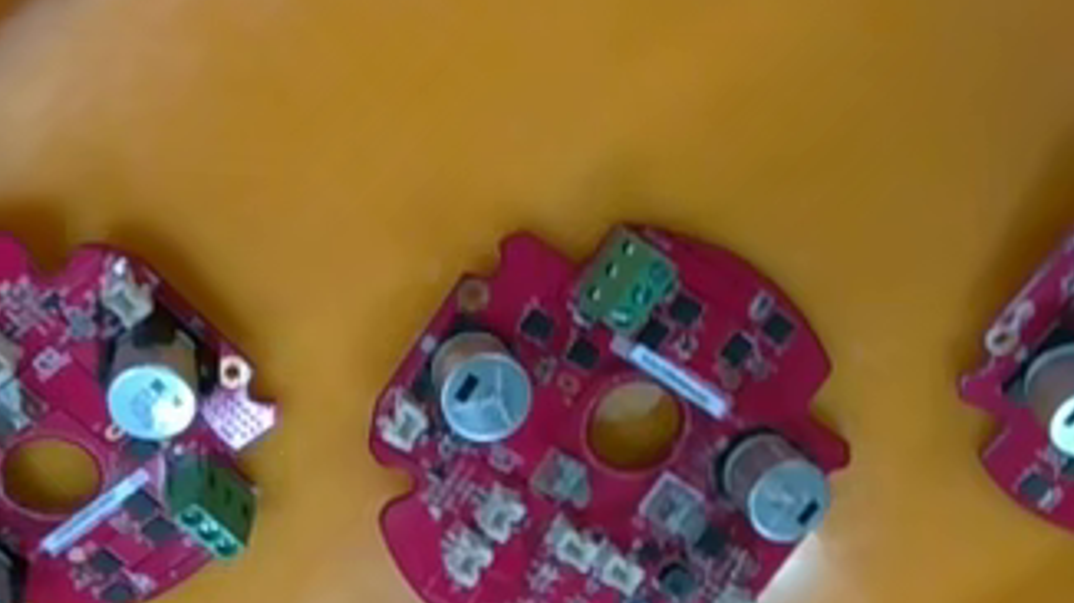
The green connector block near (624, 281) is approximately 1.4 centimetres in width.
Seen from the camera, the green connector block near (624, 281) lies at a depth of 22.8 centimetres.
